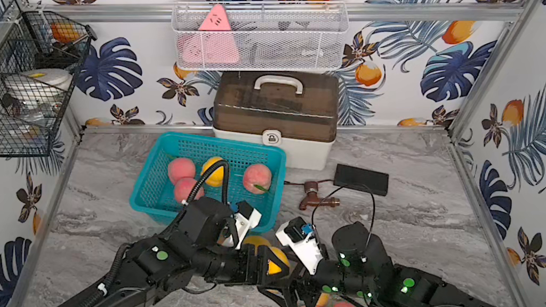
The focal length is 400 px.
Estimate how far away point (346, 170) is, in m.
1.124
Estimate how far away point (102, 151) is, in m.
1.188
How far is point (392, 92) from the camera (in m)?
1.179
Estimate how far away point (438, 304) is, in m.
0.539
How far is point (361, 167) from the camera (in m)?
1.140
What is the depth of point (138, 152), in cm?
118.5
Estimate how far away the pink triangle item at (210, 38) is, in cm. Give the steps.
Opposite edges: (210, 11), (210, 64)
True span ≈ 11.6 cm
Span in pixels = 64 - 11 = 53 px
Depth = focal length × true span / span in pixels = 400 × 11.6 / 53 = 87.5 cm
